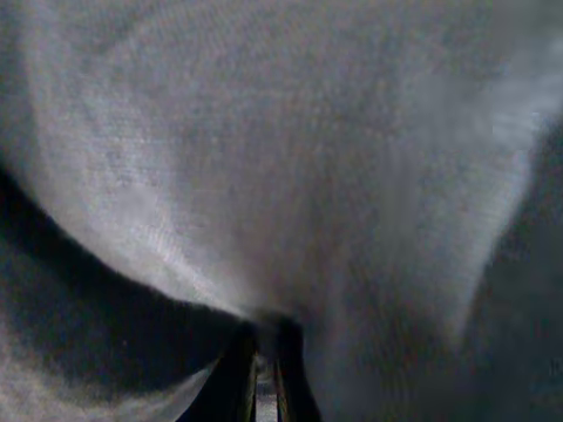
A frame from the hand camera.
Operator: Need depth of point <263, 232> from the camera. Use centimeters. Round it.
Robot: Point <263, 232> sits about 8 cm away.
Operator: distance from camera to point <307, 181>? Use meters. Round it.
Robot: Maybe 0.07 m.
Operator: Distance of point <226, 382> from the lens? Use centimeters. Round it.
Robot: Around 7 cm.
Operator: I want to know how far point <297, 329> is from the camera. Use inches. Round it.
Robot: 3 in from the camera.
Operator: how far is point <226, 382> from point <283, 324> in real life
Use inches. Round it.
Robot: approx 1 in
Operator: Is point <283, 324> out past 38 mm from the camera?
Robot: yes
